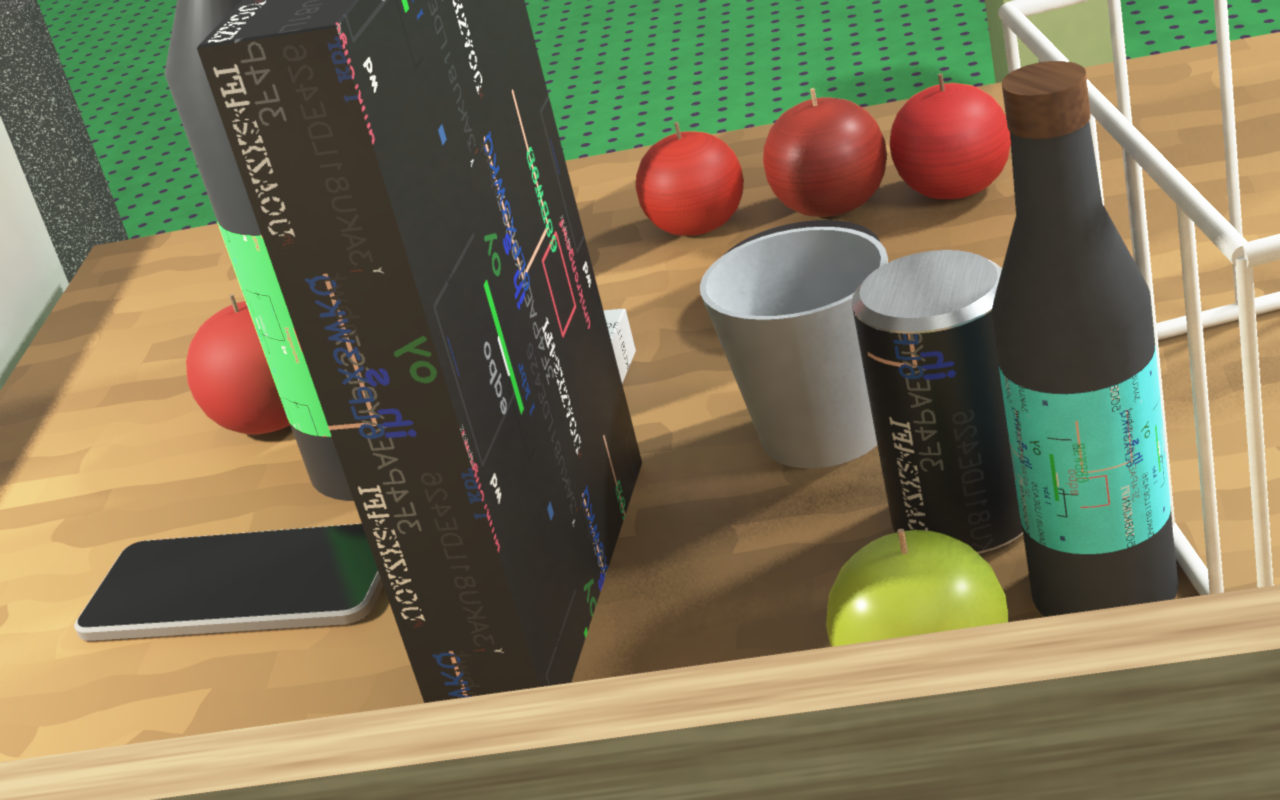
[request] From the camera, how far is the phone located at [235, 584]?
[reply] roughly 0.951 m
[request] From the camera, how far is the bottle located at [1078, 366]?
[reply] roughly 0.731 m
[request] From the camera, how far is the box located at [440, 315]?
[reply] roughly 0.728 m
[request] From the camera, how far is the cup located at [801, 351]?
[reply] roughly 0.899 m
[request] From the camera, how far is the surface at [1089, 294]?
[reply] roughly 0.722 m
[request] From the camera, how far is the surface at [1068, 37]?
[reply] roughly 2.256 m
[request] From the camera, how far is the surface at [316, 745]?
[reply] roughly 0.424 m
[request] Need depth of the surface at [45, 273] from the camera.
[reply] roughly 1.384 m
